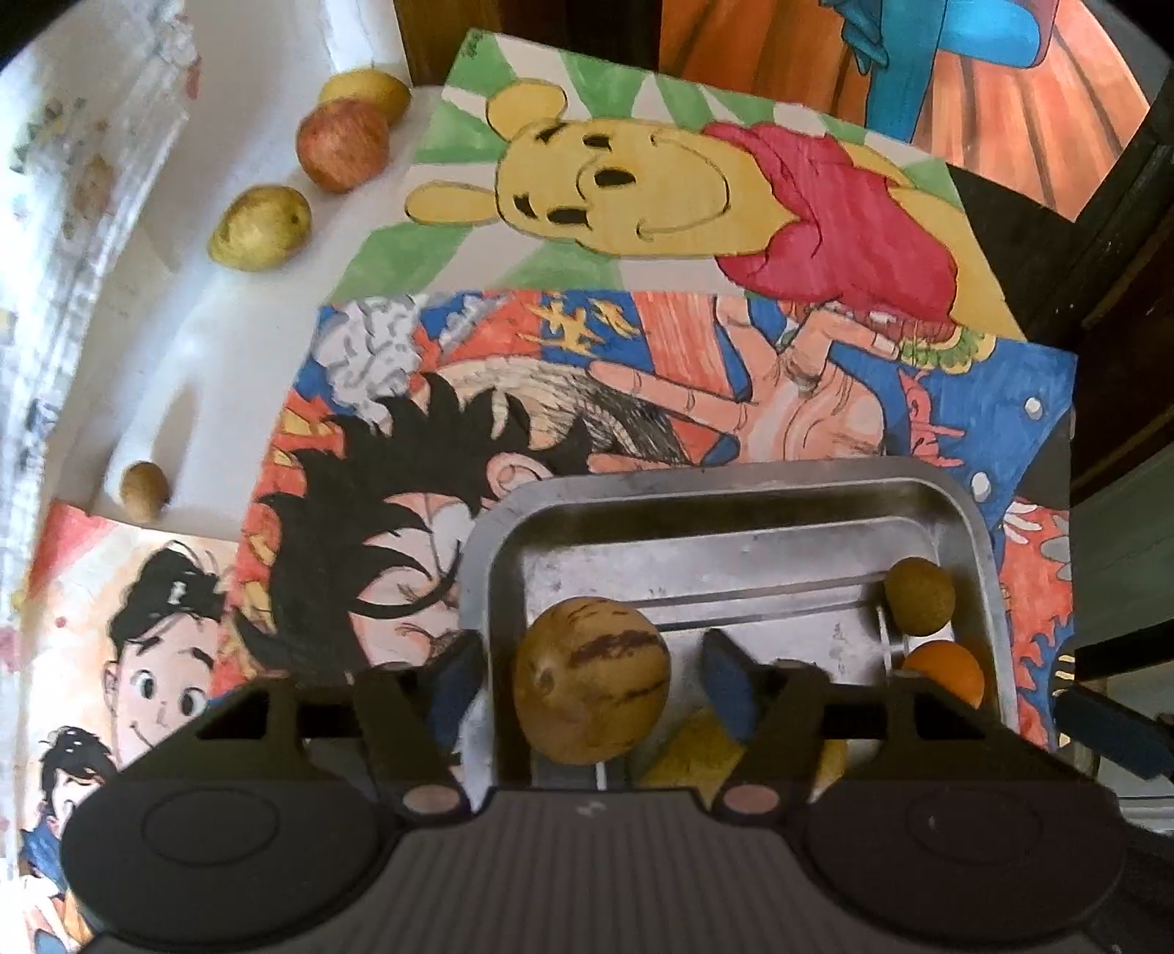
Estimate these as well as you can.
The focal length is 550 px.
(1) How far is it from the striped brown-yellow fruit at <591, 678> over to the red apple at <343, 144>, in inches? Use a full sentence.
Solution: From the striped brown-yellow fruit at <591, 678> to the red apple at <343, 144> it is 12.4 inches.
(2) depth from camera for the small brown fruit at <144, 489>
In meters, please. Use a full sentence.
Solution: The small brown fruit at <144, 489> appears at a camera distance of 0.186 meters.
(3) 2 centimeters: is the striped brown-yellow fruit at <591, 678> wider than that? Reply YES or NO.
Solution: YES.
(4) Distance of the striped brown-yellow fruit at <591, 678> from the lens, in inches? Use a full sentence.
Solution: The z-distance from the camera to the striped brown-yellow fruit at <591, 678> is 5.4 inches.
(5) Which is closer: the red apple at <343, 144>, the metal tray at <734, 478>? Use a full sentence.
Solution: Of the metal tray at <734, 478> and the red apple at <343, 144>, the one nearer the lens is the metal tray.
